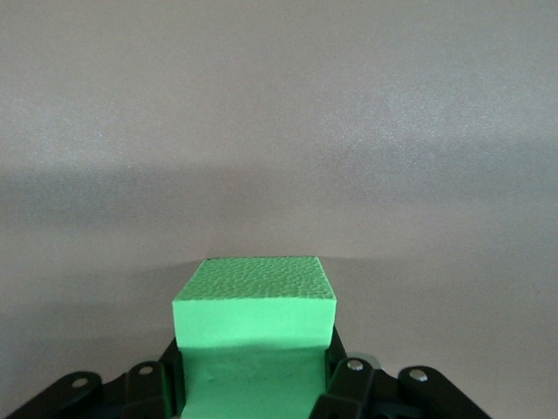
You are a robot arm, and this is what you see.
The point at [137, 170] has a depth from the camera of 17 centimetres.
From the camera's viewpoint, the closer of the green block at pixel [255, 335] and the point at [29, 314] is the green block at pixel [255, 335].
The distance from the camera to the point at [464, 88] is 17 centimetres.
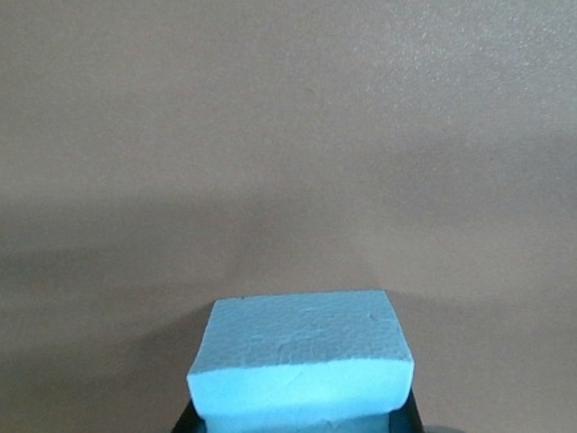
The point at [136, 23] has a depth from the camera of 17 centimetres.
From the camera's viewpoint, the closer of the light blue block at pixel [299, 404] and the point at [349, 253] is the light blue block at pixel [299, 404].
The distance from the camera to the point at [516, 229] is 18 centimetres.
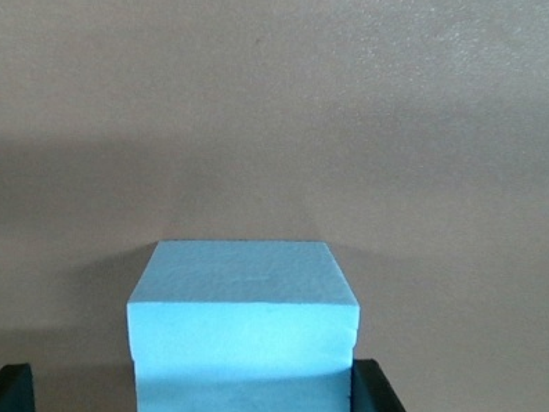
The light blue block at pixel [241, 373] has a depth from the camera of 14 centimetres.
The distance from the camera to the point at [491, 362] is 21 centimetres.
